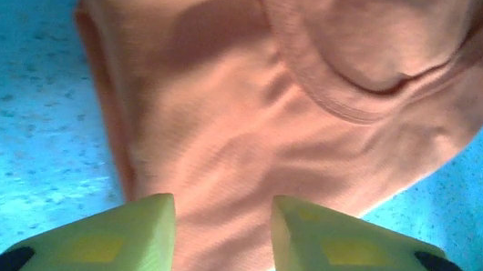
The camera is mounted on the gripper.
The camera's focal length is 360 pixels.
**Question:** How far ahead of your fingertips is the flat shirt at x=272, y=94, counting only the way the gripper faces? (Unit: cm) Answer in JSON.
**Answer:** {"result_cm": 3.9}

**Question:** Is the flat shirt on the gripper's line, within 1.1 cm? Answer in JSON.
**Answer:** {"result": false}

